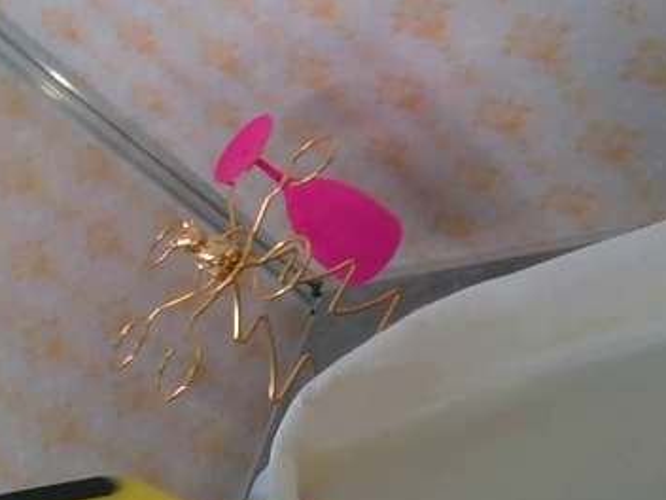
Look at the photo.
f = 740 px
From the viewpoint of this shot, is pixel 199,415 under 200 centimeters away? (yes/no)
Yes.

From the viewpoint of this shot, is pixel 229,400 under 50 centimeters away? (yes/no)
No.

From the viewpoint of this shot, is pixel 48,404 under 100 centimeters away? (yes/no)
Yes.

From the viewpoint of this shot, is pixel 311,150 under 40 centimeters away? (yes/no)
No.

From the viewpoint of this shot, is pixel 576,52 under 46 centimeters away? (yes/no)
No.

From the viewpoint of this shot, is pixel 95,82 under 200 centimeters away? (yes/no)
Yes.

